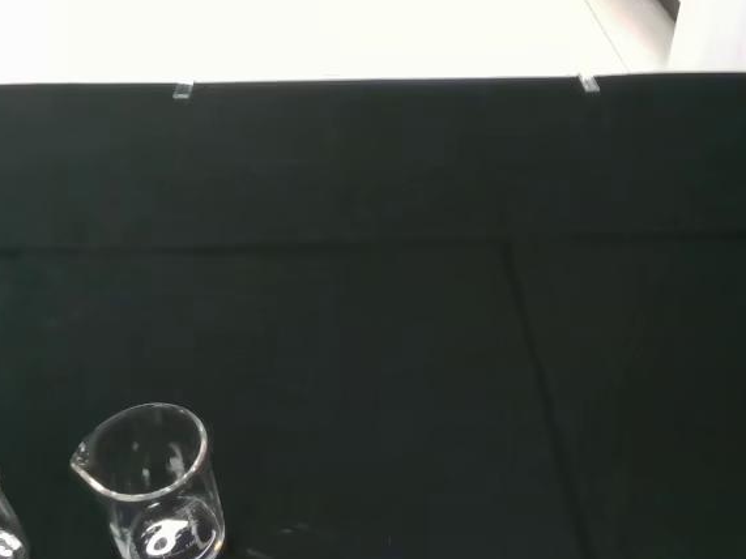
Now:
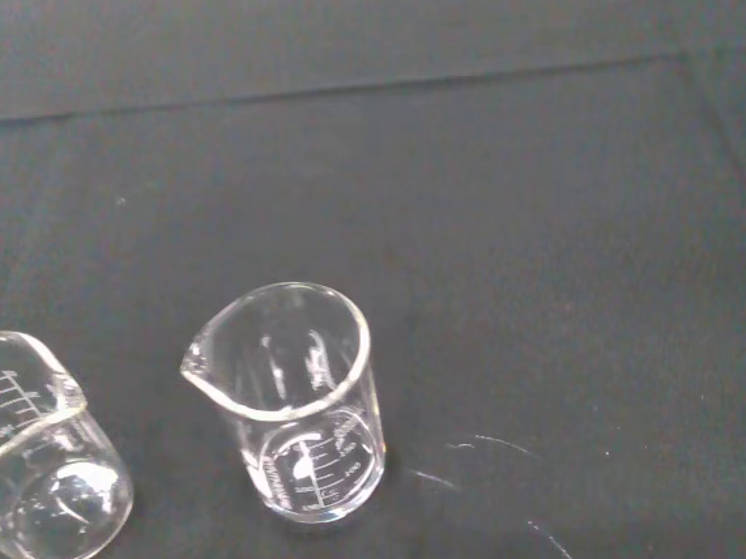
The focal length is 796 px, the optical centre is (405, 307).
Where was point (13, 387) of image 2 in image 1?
out of view
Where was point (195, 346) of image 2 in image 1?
[82, 445]
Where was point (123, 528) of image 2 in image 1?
out of view
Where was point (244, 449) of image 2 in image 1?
[112, 524]
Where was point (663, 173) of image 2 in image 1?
[473, 332]
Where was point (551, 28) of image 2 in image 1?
[413, 211]
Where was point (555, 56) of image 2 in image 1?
[412, 234]
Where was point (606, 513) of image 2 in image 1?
out of view
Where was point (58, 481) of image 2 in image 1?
out of view
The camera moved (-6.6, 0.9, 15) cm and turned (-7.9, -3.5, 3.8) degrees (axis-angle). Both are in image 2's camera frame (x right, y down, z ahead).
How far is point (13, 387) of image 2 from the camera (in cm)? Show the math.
In image 1: out of view, so can't triangulate
Depth ≈ 35.5 cm
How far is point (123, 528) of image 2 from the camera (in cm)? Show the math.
In image 1: out of view, so can't triangulate
Depth ≈ 37.5 cm
